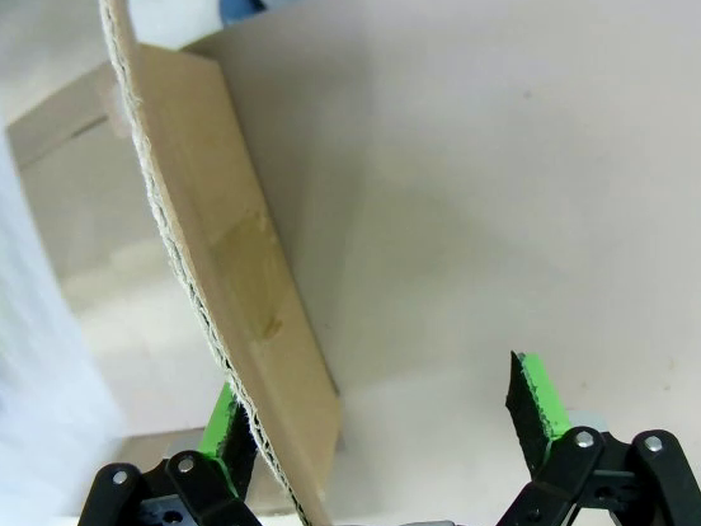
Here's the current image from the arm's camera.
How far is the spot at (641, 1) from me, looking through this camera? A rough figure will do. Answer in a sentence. From the lens, the spot at (641, 1) is about 22 cm away.
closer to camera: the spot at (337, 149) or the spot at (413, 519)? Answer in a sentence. In this photo, of the spot at (337, 149) and the spot at (413, 519), the one closer to the camera is the spot at (337, 149).
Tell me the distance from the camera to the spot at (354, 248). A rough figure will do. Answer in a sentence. The spot at (354, 248) lies at roughly 29 cm from the camera.
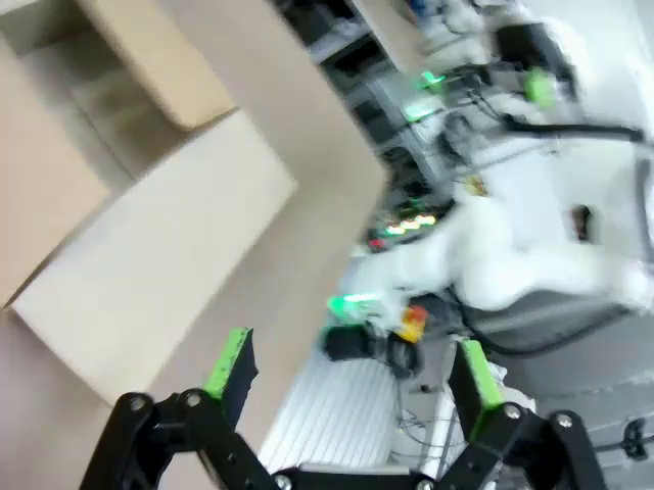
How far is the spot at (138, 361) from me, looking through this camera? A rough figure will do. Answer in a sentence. From the lens, the spot at (138, 361) is about 26 cm away.
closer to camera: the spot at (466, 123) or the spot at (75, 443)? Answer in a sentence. In this photo, of the spot at (466, 123) and the spot at (75, 443), the one closer to the camera is the spot at (75, 443).
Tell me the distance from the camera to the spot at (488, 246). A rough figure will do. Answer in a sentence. The spot at (488, 246) lies at roughly 65 cm from the camera.
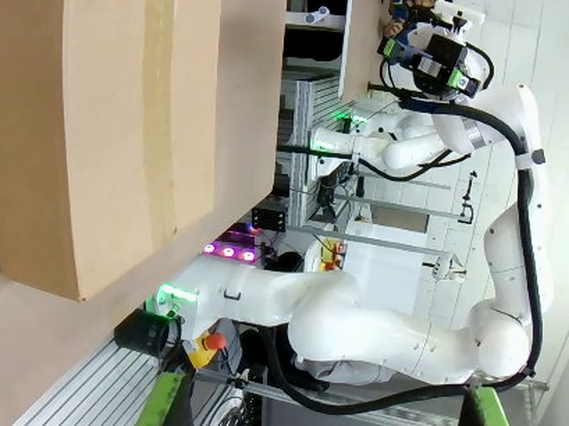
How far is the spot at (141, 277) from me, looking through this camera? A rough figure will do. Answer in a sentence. From the lens, the spot at (141, 277) is about 67 cm away.
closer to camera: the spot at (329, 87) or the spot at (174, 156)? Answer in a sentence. In this photo, of the spot at (329, 87) and the spot at (174, 156), the one closer to the camera is the spot at (174, 156).
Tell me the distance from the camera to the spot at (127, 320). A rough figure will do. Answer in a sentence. The spot at (127, 320) lies at roughly 87 cm from the camera.
